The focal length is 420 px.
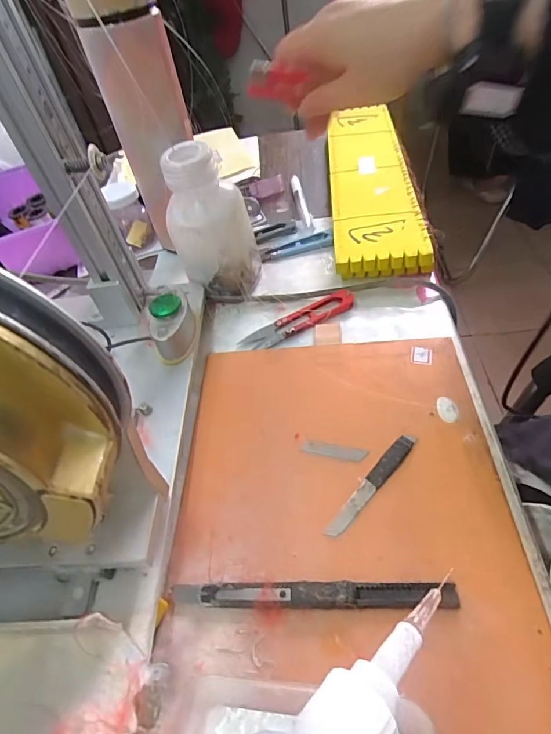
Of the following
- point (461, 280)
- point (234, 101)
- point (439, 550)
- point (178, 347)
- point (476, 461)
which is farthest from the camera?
point (234, 101)

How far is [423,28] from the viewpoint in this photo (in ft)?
0.885

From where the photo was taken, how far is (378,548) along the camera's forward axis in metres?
0.226

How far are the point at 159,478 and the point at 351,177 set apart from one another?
376mm

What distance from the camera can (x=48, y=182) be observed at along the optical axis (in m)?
0.264

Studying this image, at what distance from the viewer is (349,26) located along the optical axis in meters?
0.287

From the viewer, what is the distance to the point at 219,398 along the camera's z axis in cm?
31.3

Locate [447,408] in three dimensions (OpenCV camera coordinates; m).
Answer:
(0.112, 0.027, 0.276)

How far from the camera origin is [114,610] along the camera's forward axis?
8.09 inches

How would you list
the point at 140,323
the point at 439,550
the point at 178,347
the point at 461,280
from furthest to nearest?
the point at 461,280 → the point at 140,323 → the point at 178,347 → the point at 439,550

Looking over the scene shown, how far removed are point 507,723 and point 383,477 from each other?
0.116m

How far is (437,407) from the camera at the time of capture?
27.8cm

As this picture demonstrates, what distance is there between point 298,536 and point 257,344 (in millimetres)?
156

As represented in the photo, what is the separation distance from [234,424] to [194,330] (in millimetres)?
84

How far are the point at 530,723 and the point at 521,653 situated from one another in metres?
0.025

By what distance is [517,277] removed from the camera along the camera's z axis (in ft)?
4.226

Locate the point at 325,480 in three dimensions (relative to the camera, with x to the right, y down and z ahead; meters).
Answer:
(0.030, 0.068, 0.256)

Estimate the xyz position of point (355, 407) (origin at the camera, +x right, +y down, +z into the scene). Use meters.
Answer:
(0.054, 0.027, 0.286)

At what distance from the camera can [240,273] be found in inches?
14.24

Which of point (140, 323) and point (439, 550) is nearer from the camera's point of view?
point (439, 550)

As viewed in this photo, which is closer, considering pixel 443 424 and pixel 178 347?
pixel 443 424

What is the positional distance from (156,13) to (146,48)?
0.025 metres

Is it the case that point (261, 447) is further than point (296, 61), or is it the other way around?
point (296, 61)
